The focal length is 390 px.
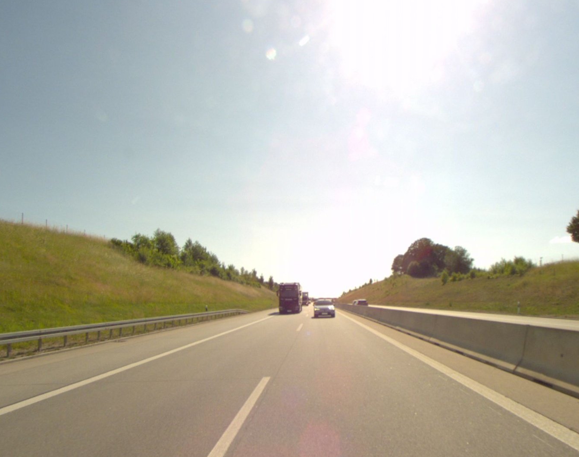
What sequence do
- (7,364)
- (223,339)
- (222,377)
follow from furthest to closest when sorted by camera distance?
(223,339)
(7,364)
(222,377)

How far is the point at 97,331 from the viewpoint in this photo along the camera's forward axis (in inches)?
636

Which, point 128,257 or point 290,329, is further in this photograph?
point 128,257

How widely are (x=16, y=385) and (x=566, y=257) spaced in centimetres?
5585

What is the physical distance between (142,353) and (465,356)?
10327 millimetres

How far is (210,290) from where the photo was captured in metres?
52.5

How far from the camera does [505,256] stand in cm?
6441

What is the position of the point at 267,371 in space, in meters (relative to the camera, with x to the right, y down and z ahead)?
(-0.51, 3.36, 8.83)

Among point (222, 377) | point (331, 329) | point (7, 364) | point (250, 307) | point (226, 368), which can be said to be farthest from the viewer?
point (250, 307)

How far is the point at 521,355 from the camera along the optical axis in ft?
23.4

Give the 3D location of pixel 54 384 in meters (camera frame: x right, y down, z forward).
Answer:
(-5.01, 3.37, 8.30)

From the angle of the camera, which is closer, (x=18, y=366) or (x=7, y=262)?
(x=18, y=366)

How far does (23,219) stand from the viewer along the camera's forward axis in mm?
36578

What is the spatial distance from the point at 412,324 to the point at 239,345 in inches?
291

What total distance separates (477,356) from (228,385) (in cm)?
606

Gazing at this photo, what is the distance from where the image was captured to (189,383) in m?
7.83

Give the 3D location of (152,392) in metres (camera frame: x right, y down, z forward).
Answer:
(-2.58, 3.10, 7.19)

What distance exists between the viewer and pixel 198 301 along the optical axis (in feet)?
137

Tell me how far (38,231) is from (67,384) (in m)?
31.4

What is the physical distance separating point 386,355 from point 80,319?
15.8 metres

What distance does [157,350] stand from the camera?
45.0 feet

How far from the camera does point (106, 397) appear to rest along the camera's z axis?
22.7 ft

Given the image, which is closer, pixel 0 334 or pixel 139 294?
pixel 0 334
